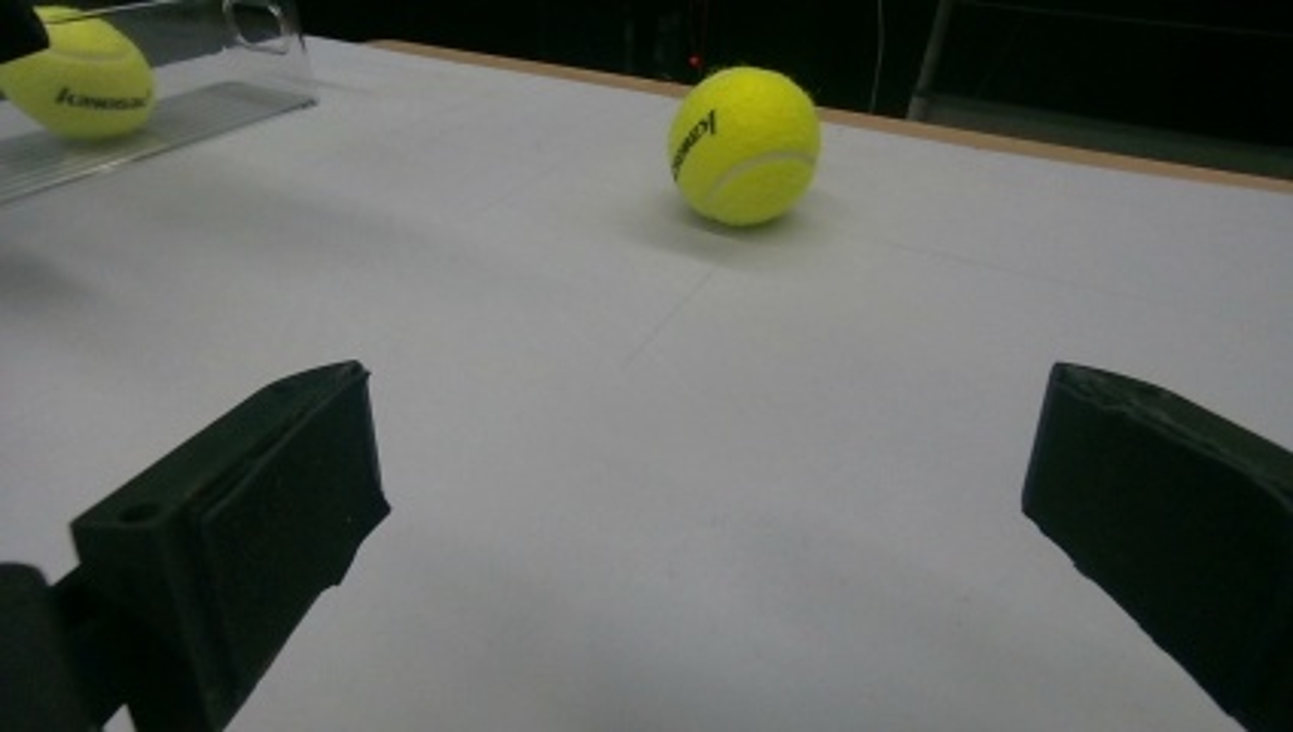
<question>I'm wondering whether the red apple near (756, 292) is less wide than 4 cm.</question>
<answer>not found</answer>
